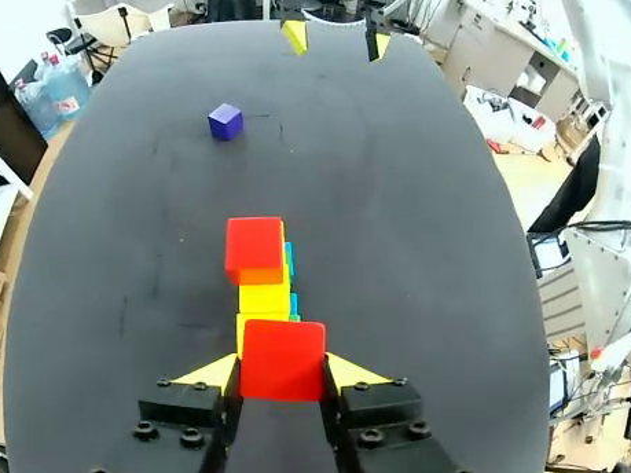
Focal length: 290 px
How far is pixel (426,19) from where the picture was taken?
around 187.3 cm
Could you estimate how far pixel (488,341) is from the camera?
around 26.8 cm
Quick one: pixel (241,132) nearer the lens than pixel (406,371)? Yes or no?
no
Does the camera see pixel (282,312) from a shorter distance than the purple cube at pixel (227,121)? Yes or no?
yes
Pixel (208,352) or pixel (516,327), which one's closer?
pixel (208,352)
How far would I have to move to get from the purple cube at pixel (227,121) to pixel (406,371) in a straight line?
around 32.9 cm
